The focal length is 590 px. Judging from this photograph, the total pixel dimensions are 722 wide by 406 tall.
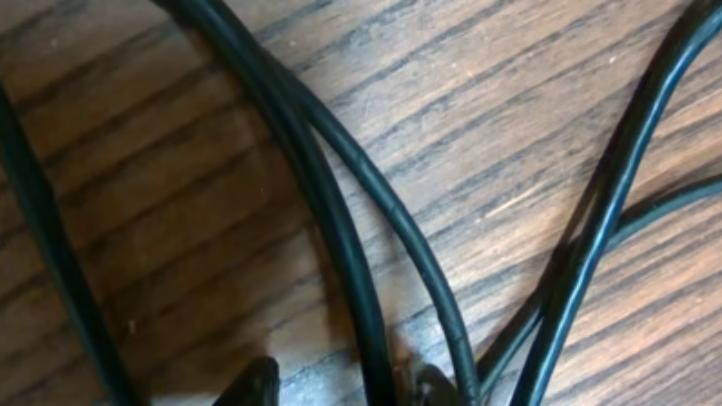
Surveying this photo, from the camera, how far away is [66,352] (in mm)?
90

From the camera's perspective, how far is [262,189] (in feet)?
0.30

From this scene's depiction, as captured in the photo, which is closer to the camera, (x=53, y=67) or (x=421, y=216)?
(x=53, y=67)

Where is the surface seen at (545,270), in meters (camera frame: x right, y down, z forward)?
(0.035, 0.013, 0.112)

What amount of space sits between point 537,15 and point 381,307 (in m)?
0.06

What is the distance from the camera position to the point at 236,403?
0.248 feet

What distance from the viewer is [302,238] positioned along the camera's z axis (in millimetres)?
96

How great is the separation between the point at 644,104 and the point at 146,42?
86 millimetres

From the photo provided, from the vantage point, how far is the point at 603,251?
0.11 meters

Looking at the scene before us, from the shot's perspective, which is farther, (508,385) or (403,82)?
(508,385)

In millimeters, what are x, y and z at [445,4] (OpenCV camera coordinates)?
(13, -32, 93)

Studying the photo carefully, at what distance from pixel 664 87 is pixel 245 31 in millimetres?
75

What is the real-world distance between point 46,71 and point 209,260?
0.04 meters

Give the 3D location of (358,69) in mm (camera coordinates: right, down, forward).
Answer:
(0, -21, 92)

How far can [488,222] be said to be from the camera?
0.347 feet

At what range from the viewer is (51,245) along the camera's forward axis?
0.08 meters

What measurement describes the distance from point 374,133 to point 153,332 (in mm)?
47

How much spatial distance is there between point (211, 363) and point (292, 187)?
0.03m

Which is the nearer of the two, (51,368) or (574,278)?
(51,368)

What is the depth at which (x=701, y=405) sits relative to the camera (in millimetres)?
135

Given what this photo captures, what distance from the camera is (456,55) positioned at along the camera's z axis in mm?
96
